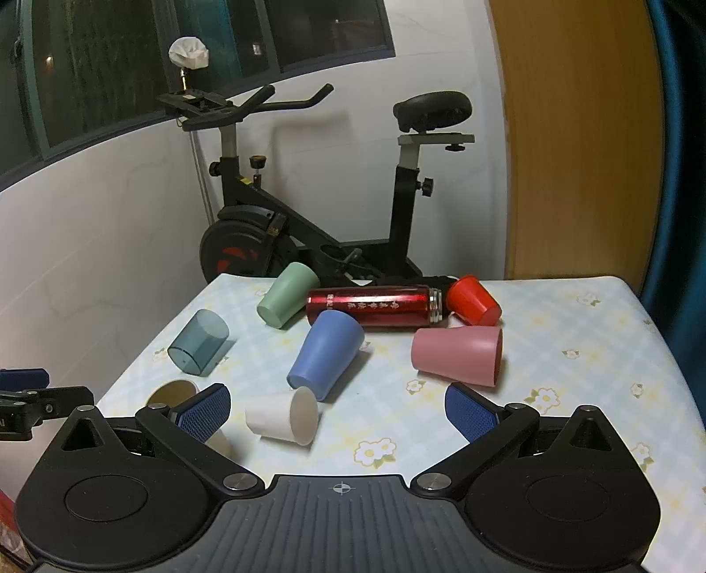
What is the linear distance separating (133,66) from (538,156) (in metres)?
1.692

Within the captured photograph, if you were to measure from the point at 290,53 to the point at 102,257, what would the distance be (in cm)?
105.6

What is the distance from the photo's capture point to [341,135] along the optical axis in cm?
107.5

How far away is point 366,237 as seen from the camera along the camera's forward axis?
127.8 centimetres

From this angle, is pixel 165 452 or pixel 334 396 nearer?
pixel 165 452

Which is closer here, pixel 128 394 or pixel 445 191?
pixel 128 394

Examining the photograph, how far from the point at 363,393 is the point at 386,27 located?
1.147 metres

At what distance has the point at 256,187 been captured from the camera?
99.9cm

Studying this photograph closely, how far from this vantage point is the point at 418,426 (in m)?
0.342

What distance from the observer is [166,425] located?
7.7 cm

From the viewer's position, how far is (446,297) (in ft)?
1.519

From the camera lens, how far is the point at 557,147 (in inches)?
15.57

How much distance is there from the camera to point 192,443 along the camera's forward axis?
7.0 centimetres

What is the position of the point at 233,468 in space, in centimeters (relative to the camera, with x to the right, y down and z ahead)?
(-2.2, 3.4, 6.2)

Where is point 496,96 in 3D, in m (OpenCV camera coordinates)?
(0.507, -0.681, 0.811)

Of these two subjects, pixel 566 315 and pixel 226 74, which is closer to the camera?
pixel 566 315

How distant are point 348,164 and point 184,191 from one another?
692 mm

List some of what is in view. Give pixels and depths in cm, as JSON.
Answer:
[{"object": "white cup", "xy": [283, 417], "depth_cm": 32.2}]
